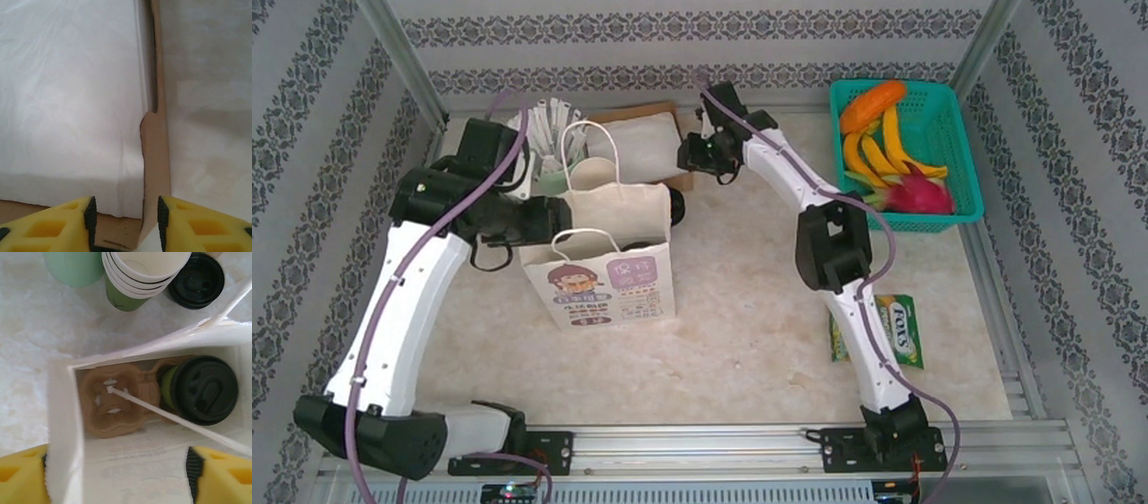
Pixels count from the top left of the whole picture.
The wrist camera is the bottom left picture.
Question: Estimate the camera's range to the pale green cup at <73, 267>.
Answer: Around 28.2 centimetres

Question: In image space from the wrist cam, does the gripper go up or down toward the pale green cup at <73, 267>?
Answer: Up

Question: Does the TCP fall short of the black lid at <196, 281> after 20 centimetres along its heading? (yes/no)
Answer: Yes

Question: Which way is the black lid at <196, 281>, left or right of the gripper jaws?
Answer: Right

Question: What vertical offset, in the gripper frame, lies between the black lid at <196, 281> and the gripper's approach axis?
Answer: 7.0 centimetres up

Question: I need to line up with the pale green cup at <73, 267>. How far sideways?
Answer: 7.0 centimetres left

